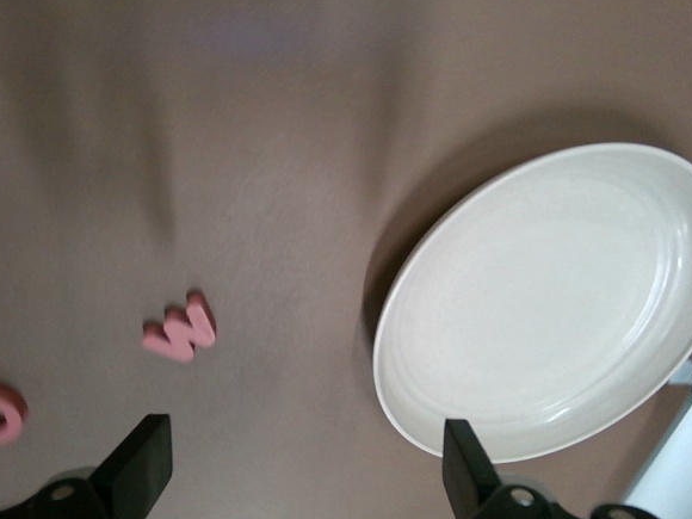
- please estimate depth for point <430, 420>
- 0.275 metres
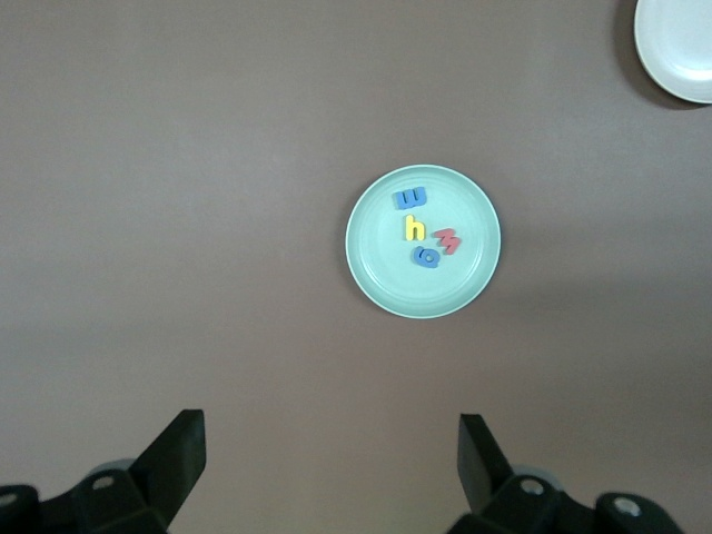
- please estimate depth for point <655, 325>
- 0.587 metres
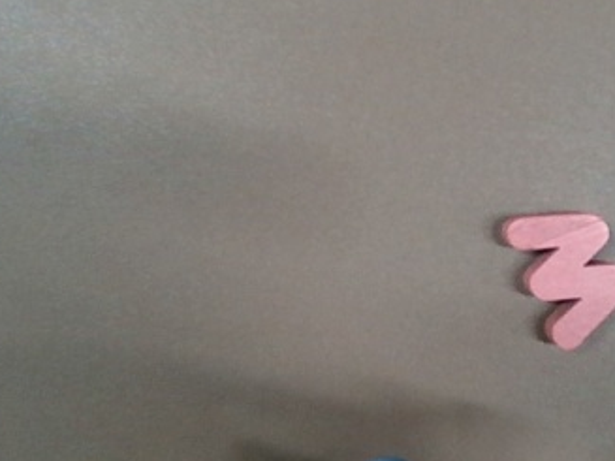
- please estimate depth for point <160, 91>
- 0.191 metres
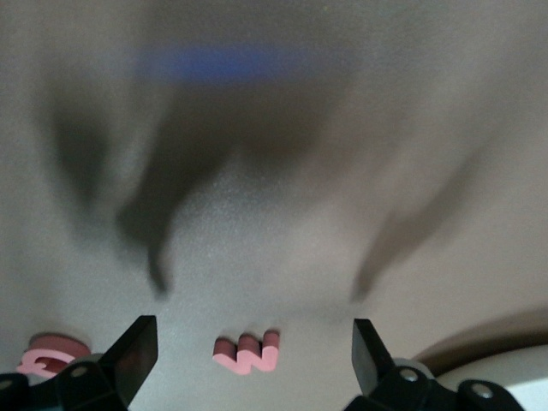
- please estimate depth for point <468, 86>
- 0.098 metres
